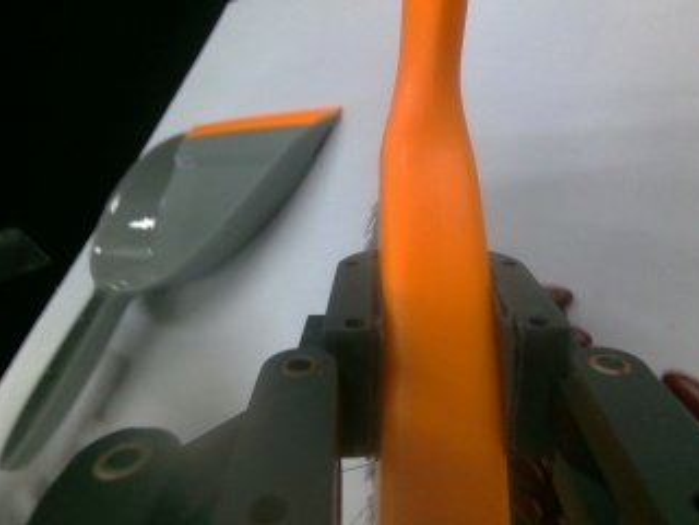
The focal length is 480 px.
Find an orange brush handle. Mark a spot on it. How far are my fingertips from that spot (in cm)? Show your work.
Where the fingertips would meet: at (423, 297), depth ~ 11.2 cm
Orange brush handle: at (442, 486), depth ~ 7.3 cm
Ahead = object depth - fingertip depth = 7.3 - 11.2 = -3.9 cm
Right of the fingertips ~ 0.0 cm
Down from the fingertips ~ 2.6 cm
Total distance = sqrt(ahead**2 + right**2 + down**2) = sqrt((-3.9)**2 + 0.0**2 + 2.6**2) = 4.7 cm
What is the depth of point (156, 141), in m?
0.446
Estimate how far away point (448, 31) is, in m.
0.084
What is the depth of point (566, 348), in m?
0.074
